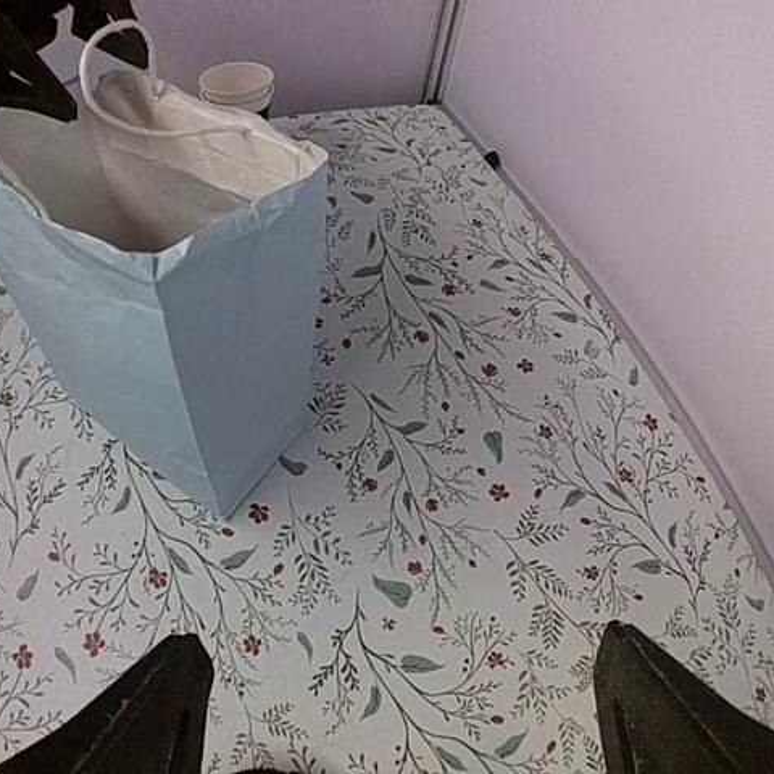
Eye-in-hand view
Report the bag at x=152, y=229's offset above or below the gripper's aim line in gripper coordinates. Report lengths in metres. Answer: You'd move 0.033 m up.
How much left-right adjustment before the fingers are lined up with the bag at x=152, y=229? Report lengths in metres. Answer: About 0.175 m to the left, I think.
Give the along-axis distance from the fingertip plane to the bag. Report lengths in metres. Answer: 0.316 m along the approach axis.
